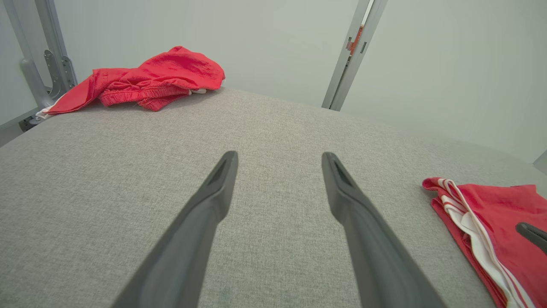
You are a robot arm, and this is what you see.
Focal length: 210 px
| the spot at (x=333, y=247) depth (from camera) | 20.0 cm |
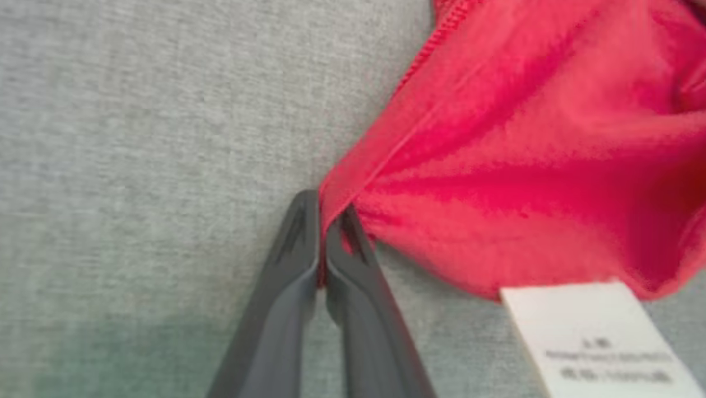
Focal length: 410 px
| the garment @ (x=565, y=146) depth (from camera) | 12.8 cm |
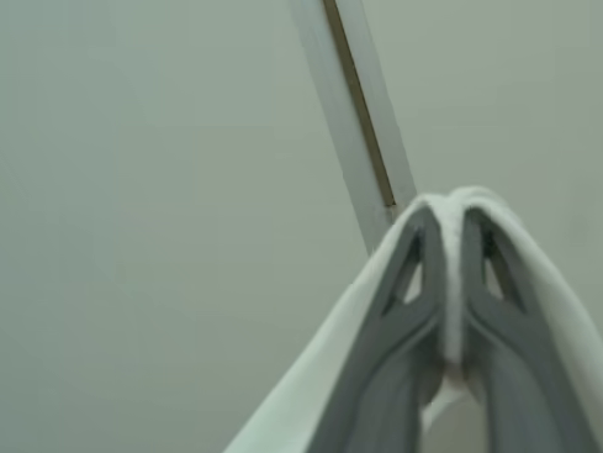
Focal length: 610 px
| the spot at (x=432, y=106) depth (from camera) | 55.0 cm |
